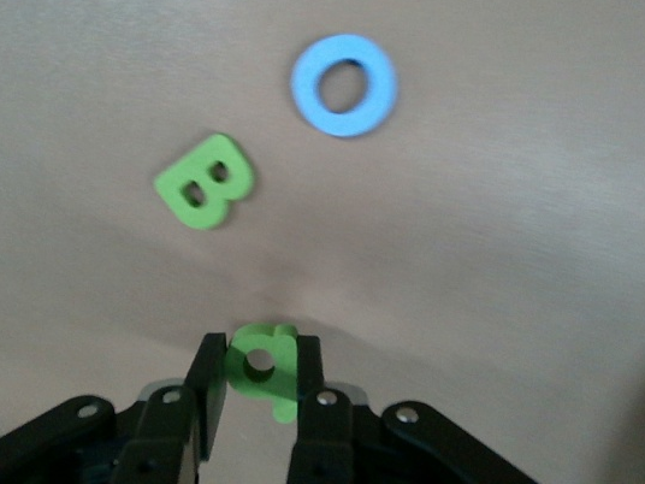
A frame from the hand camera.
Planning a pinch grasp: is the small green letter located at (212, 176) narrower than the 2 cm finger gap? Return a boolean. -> false
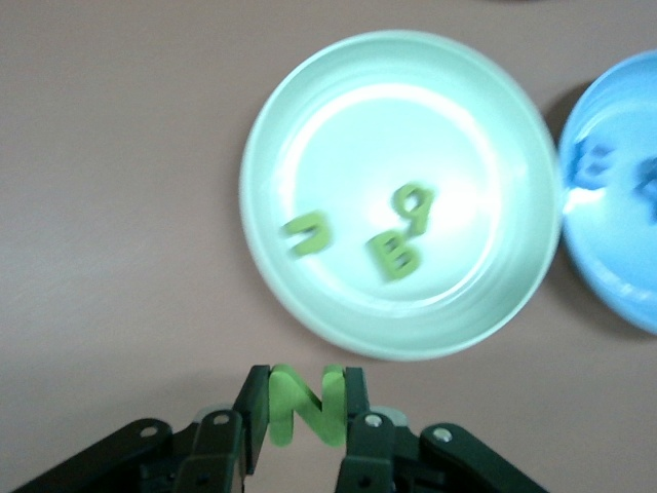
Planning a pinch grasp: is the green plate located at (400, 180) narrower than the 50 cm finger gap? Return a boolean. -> true
